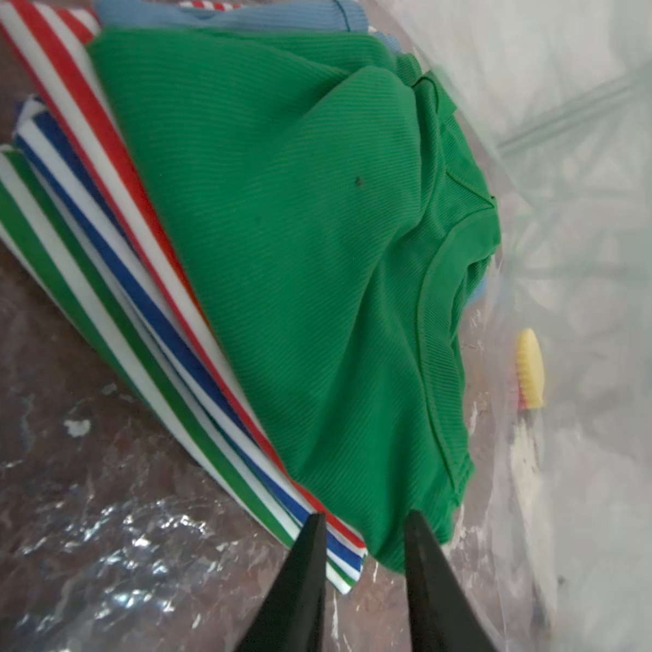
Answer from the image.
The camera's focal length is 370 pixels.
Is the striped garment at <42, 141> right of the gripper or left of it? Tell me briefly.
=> Pretty sure it's left.
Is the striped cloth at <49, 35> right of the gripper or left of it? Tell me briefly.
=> Pretty sure it's left.
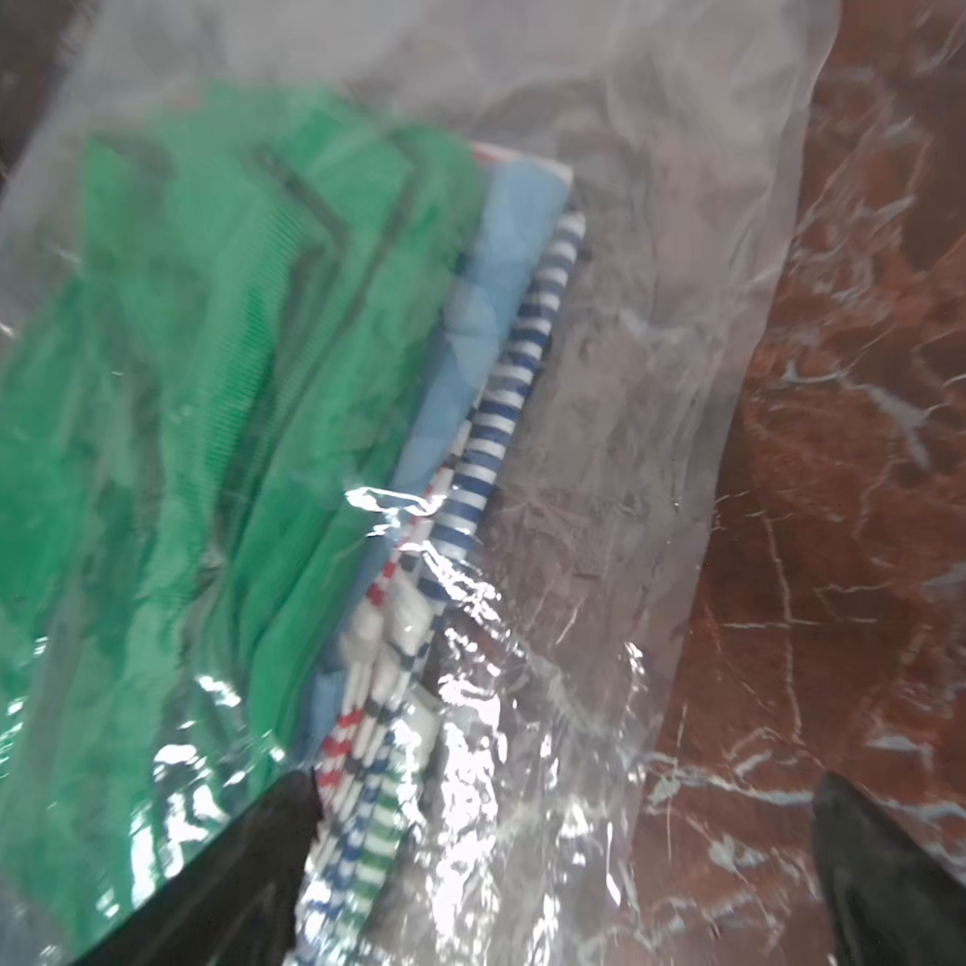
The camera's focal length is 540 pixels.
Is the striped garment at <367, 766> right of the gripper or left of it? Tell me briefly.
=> Pretty sure it's left.
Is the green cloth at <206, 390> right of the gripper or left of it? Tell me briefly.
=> Pretty sure it's left.
